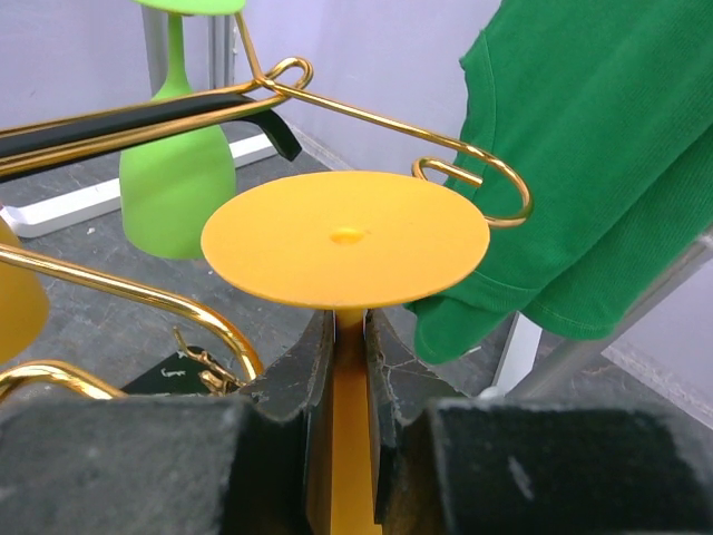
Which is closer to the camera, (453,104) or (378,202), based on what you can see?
(378,202)

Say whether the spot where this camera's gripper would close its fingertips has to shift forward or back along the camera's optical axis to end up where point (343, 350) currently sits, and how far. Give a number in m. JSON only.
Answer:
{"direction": "back", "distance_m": 0.031}

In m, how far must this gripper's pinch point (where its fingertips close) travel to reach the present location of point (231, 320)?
0.315

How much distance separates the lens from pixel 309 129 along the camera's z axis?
0.684 m

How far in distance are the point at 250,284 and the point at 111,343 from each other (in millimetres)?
364

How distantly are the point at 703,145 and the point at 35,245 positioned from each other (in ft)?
1.807

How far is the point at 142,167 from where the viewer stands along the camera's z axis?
0.882 ft

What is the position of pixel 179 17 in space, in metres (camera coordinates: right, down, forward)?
(-0.094, -0.134, 0.230)

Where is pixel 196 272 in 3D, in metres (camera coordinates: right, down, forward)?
(-0.173, 0.004, 0.471)

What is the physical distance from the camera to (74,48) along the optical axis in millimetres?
569

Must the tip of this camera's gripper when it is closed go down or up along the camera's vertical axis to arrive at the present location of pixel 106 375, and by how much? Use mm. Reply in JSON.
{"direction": "down", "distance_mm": 75}

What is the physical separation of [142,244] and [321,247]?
238mm

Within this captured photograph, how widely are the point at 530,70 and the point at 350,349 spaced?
0.673 ft

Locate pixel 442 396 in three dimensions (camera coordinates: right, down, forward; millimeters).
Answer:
(15, 23, 77)

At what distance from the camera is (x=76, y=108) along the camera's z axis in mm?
612

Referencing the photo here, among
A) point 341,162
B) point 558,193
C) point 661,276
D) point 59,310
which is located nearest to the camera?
point 558,193

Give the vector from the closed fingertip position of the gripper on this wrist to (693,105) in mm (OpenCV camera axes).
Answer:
(126, -77, 9)

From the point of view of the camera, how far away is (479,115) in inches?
10.80

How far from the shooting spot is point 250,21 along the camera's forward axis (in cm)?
67.1

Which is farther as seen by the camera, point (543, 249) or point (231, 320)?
point (231, 320)

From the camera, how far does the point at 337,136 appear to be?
652 millimetres

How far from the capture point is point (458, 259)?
10.3 centimetres

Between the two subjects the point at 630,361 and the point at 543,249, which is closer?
the point at 543,249

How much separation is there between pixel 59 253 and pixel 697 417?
0.714 meters

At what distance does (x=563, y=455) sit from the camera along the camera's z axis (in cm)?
3.2

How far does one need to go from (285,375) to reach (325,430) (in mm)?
15

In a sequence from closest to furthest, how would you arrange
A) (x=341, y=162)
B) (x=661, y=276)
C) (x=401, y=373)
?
(x=401, y=373) → (x=661, y=276) → (x=341, y=162)
